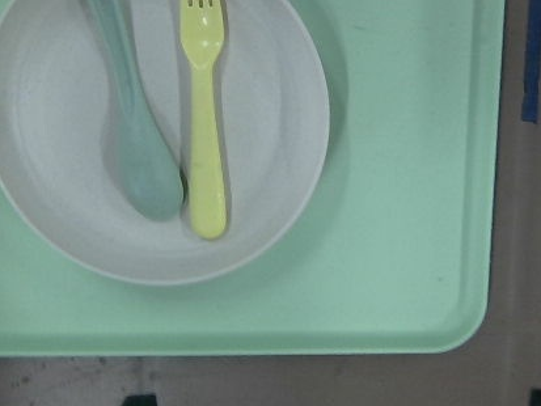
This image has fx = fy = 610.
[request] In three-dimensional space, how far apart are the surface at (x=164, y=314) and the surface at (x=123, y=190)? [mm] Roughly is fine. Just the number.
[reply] 85
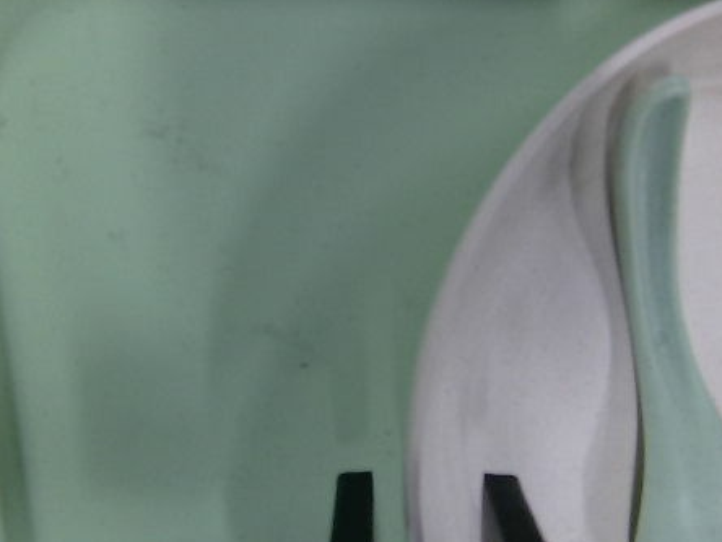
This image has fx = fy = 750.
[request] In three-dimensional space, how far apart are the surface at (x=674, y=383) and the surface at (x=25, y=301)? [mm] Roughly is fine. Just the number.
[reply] 164
